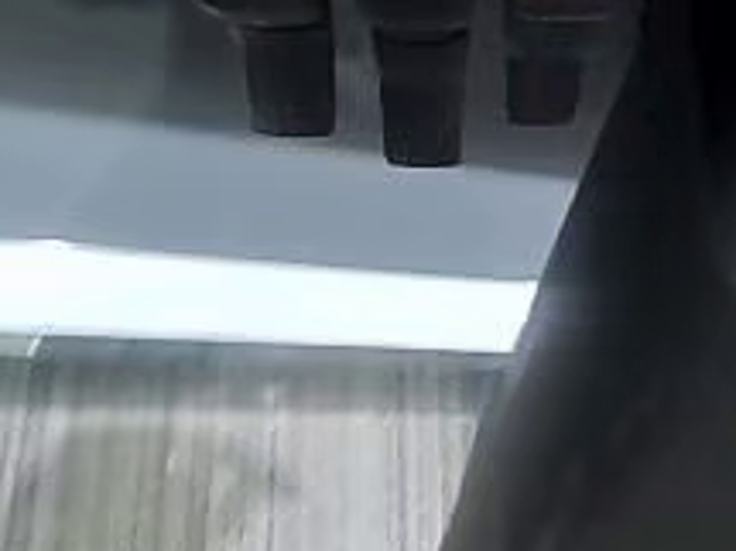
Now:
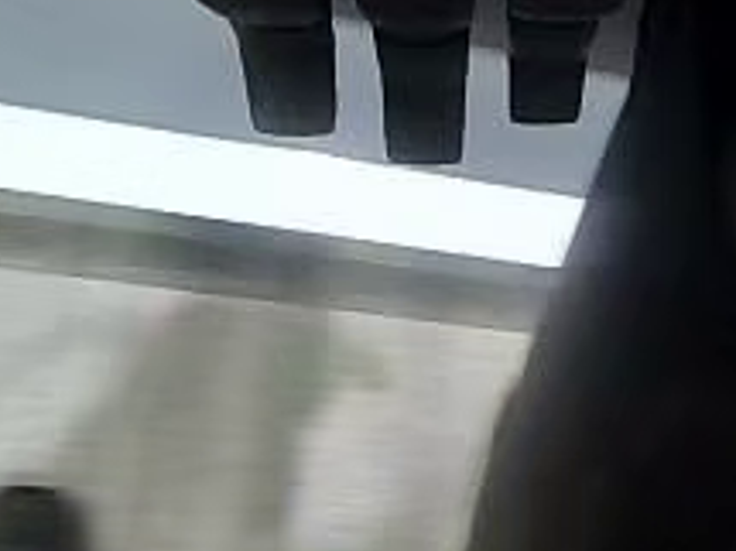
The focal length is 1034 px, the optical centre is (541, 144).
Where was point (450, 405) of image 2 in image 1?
[63, 484]
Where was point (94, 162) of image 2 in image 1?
out of view
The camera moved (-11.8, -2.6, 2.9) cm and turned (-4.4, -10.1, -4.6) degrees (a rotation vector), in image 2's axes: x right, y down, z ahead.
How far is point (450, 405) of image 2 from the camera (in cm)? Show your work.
Match in image 1: (63, 484)
Lens distortion: small
With the camera's turn undone = (63, 484) rotated by (4.4, 10.1, 4.6) degrees = (256, 351)
Parallax in x = 256 - 450 = -194 px
Pixels from centre = 256 - 541 = -285 px
Depth = (focal length · move right - pixels from centre · move ahead) / parallax = (1034 · (-11.8) - (-285) · 2.9) / (-194) = (-12201.2 - (-826.5)) / (-194) = -11374.7 / (-194) = 58.6 cm
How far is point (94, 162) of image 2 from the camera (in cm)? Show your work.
Match in image 1: out of view, so can't triangulate
Depth ≈ 49.6 cm
